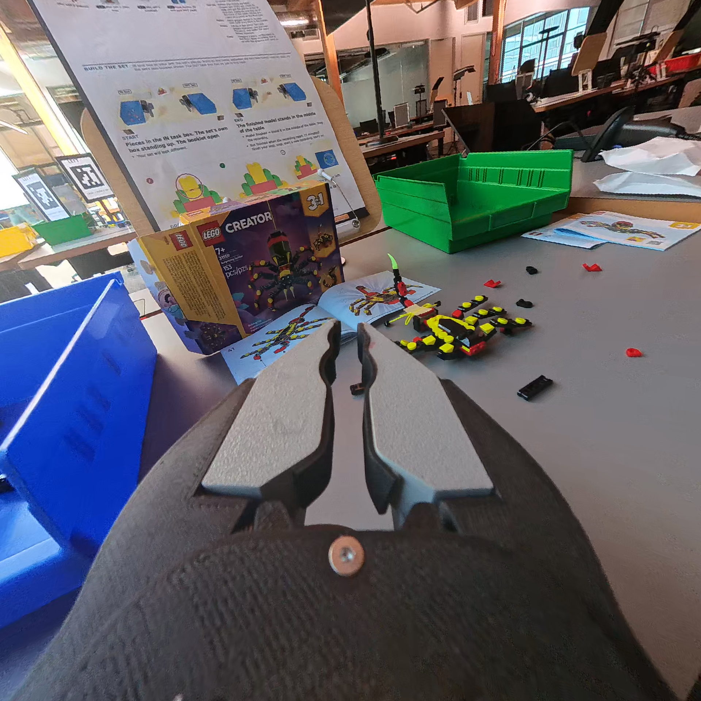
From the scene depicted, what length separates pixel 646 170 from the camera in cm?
42.4

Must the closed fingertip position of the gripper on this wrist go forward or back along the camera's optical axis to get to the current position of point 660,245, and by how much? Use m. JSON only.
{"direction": "forward", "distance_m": 0.210}

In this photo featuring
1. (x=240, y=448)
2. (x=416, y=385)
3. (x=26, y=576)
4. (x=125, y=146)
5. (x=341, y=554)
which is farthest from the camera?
(x=125, y=146)

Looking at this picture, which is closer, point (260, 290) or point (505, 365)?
point (505, 365)

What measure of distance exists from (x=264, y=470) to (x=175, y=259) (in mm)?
287

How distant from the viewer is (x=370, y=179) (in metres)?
0.472

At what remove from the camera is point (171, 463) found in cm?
6.9

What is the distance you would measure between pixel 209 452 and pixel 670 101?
6028 mm

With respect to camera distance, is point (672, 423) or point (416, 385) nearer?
point (416, 385)

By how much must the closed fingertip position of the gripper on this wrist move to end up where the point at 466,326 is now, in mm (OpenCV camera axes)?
(108, -7, 119)

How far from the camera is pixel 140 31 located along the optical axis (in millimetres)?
356

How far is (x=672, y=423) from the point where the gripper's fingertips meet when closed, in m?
0.212

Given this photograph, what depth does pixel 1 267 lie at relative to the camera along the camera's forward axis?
1.244 meters

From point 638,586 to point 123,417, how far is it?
322mm

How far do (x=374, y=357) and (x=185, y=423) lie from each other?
0.754ft

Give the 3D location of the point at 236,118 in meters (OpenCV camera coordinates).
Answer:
(-0.150, -0.305, 0.387)

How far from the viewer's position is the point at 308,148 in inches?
16.85

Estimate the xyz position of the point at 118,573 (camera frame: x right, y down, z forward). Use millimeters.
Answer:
(-40, 39, 51)

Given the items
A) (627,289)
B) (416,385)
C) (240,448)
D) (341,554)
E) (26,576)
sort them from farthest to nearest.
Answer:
1. (627,289)
2. (26,576)
3. (416,385)
4. (240,448)
5. (341,554)

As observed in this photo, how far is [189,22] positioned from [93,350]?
461mm

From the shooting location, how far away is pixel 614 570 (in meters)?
0.134

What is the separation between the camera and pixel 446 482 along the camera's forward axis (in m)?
0.065

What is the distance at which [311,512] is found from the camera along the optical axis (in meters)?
0.179

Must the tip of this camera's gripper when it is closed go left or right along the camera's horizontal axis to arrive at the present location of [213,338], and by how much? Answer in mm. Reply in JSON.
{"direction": "left", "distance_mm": 159}

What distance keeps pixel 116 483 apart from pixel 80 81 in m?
0.425

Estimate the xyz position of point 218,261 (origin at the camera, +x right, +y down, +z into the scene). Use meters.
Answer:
(-0.137, -0.092, 0.305)

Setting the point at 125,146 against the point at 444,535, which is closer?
the point at 444,535
